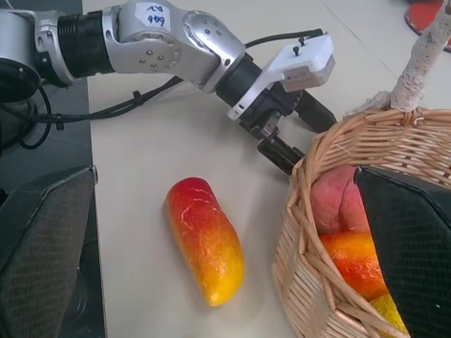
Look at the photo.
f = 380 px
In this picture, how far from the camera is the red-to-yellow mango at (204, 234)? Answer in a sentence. In camera coordinates, the red-to-yellow mango at (204, 234) has a depth of 28.2 centimetres.
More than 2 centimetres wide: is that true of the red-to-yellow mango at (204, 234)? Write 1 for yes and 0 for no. 1
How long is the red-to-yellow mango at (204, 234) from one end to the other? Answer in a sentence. The actual length of the red-to-yellow mango at (204, 234) is close to 10.1 centimetres.
